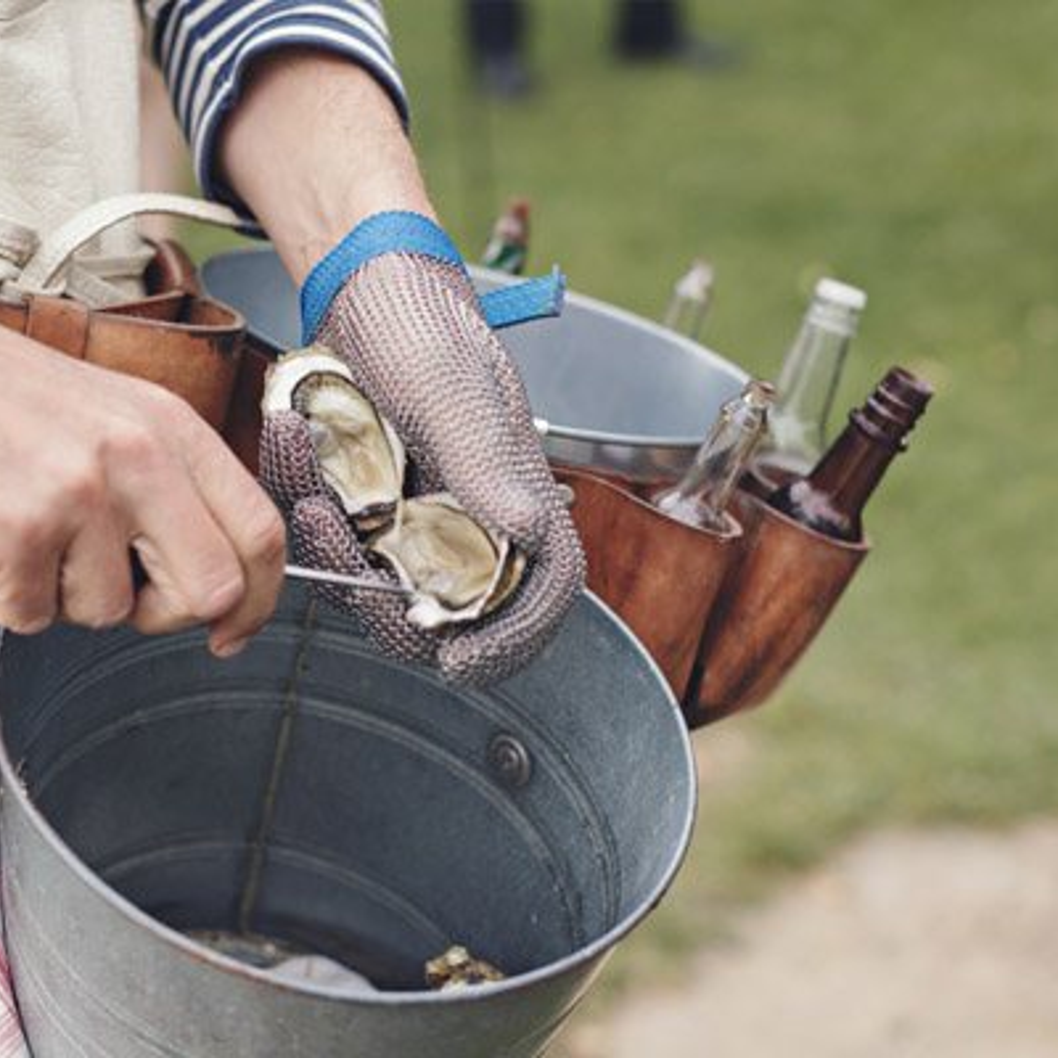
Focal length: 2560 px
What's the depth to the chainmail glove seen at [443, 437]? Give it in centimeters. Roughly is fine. The camera is 104 centimeters from the chainmail glove seen at [443, 437].
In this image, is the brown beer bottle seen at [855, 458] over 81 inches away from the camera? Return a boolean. False
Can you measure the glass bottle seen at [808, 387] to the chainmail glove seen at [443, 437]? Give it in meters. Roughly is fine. Estimated: 0.39 meters.
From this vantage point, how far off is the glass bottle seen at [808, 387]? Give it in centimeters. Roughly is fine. Close to 137 centimeters.
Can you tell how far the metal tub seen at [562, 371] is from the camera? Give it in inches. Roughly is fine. 51 inches, roughly.
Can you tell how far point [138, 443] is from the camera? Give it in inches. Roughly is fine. Its depth is about 36 inches.
